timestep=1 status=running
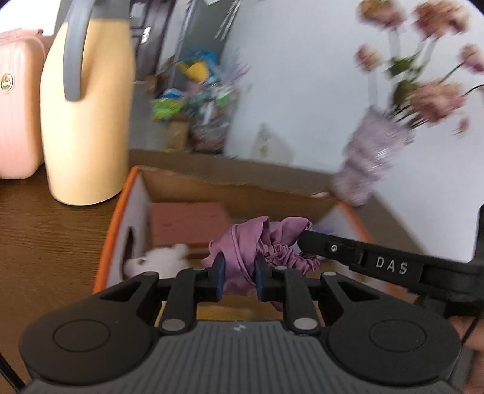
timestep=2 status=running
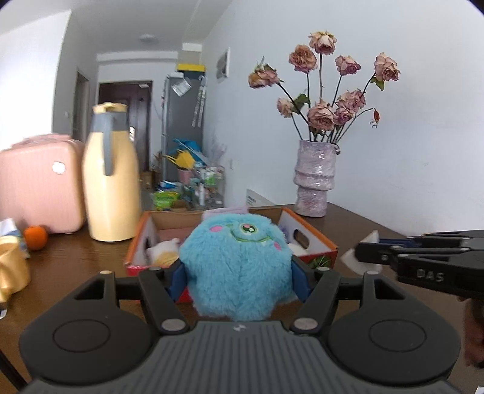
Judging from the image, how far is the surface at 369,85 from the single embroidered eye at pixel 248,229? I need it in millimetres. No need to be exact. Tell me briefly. roughly 780 millimeters
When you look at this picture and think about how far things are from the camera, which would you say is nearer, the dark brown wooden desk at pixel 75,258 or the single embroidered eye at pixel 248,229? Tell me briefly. The single embroidered eye is the nearer one.
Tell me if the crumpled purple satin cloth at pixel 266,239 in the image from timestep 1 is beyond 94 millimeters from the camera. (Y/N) Y.
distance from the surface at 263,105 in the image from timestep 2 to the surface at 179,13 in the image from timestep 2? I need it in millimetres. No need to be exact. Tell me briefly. Roughly 2146 millimeters in a straight line.
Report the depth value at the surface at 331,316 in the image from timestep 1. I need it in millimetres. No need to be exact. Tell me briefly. About 73 millimeters.
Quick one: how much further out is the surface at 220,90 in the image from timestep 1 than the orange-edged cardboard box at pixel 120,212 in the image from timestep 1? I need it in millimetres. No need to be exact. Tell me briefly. Looks like 1463 millimeters.
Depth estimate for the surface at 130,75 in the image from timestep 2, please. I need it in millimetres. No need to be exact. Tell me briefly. 3609 millimeters, roughly.
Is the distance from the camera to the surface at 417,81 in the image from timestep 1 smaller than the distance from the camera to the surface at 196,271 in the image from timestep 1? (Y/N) N.
